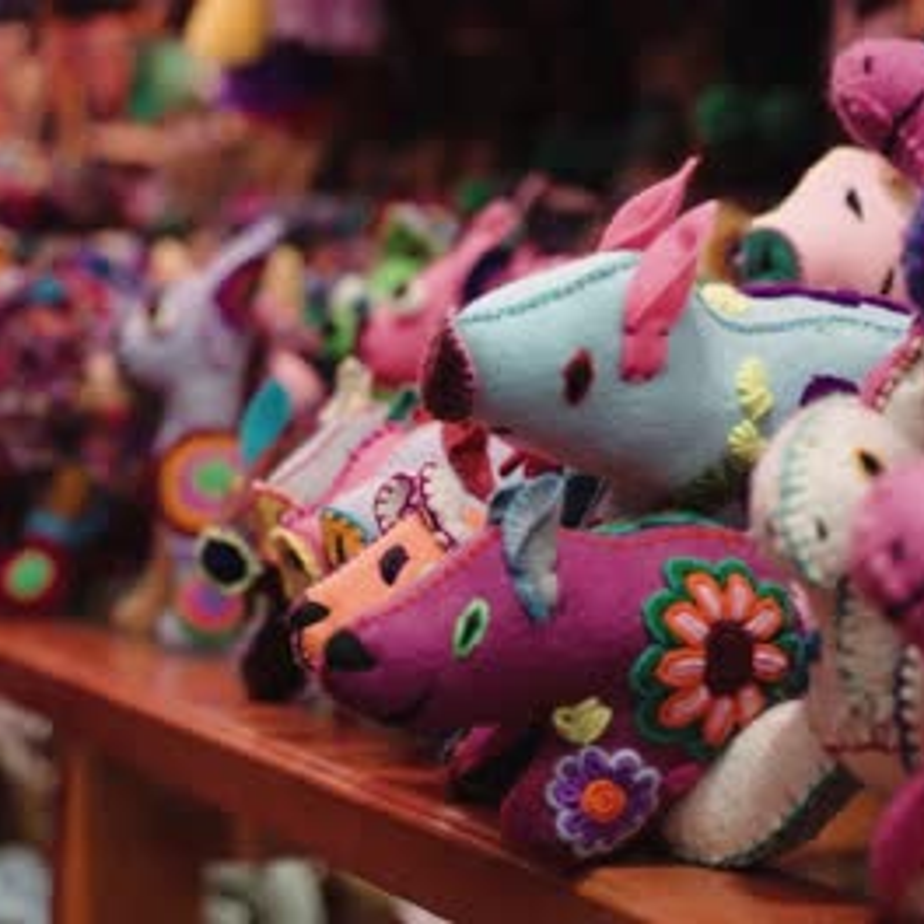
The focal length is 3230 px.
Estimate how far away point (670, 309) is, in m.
0.823
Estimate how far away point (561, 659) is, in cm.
80.0
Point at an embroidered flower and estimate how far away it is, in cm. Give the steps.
Position in the image: (712, 656)
Edges: (677, 743), (747, 568)
Span in pixels = √((747 - 677)² + (743 - 568)²) = 188 px
Physical span ≈ 4.8 cm
Distance from the camera = focal length × physical span / span in pixels = 3230 × 4.8 / 188 = 82.5 cm
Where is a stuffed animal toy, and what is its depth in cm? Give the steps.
Position in the image: (649, 358)
Edges: (425, 376), (901, 341)
Span in pixels = √((901 - 425)² + (376 - 341)²) = 477 px
Physical span ≈ 12.3 cm
Distance from the camera = focal length × physical span / span in pixels = 3230 × 12.3 / 477 = 83.3 cm
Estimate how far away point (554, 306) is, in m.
0.816
